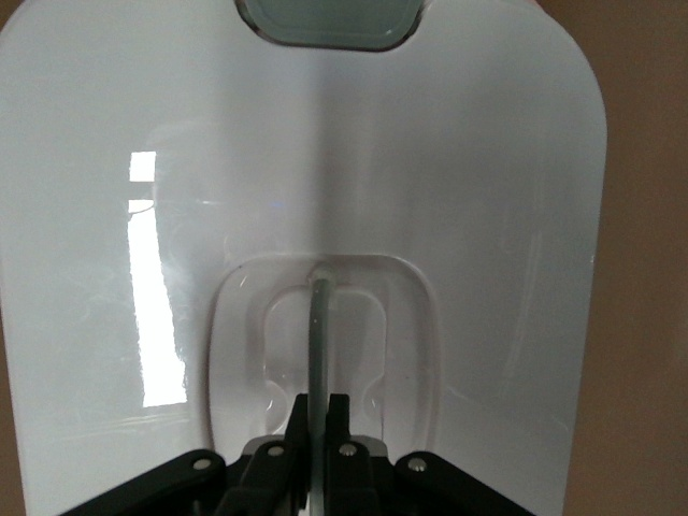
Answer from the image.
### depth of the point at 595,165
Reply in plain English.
The estimated depth of the point at 595,165 from the camera is 0.208 m.

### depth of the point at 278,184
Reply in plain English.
The estimated depth of the point at 278,184 from the camera is 0.187 m.

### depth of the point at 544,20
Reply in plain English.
The estimated depth of the point at 544,20 from the camera is 0.188 m.

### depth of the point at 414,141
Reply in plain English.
The estimated depth of the point at 414,141 from the camera is 0.191 m.

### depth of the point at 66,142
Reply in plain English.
The estimated depth of the point at 66,142 from the camera is 0.171 m.

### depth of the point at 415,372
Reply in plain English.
The estimated depth of the point at 415,372 from the camera is 0.212 m.

